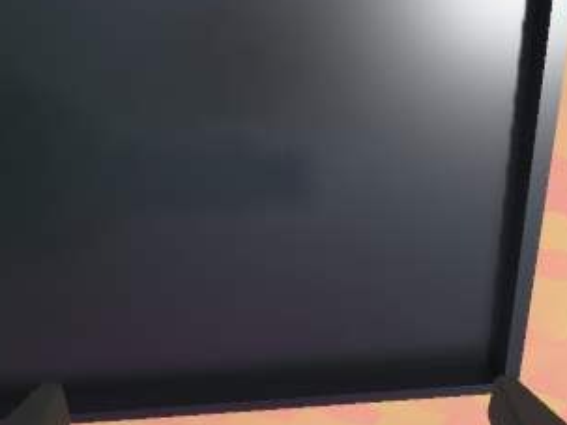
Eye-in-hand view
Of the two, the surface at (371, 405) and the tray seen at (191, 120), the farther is the surface at (371, 405).
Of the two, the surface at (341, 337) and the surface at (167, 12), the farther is the surface at (341, 337).
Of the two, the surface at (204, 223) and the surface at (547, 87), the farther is the surface at (204, 223).
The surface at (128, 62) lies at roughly 20.5 centimeters from the camera.
